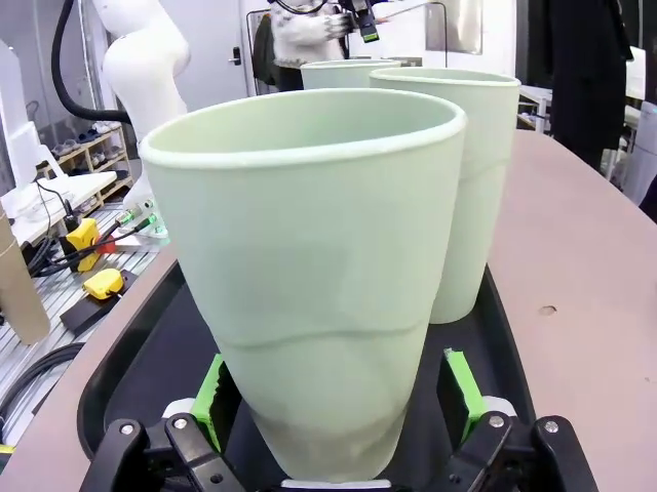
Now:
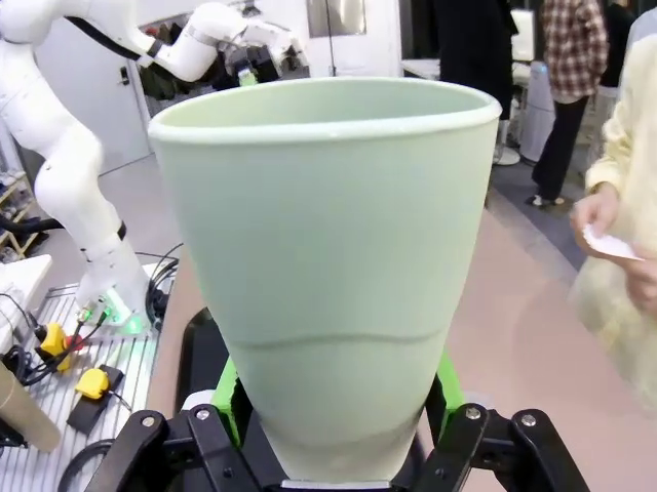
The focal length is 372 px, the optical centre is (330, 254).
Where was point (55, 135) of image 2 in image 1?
[143, 19]
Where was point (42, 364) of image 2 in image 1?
[63, 258]
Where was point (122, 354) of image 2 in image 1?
[150, 264]
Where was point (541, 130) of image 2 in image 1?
[645, 176]
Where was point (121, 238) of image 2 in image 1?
hidden
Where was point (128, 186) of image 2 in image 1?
hidden
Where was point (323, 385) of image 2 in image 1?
moved
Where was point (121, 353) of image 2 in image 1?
[150, 264]
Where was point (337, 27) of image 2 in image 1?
[453, 42]
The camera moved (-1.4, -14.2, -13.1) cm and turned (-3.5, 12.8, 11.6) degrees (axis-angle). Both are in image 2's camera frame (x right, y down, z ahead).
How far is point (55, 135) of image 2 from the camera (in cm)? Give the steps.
Same point in image 1: (143, 19)
Lens distortion: too large to triangulate
Estimated depth ~ 51.0 cm
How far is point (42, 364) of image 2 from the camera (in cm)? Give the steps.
Same point in image 1: (63, 258)
Lens distortion: too large to triangulate
Estimated depth ~ 59.5 cm
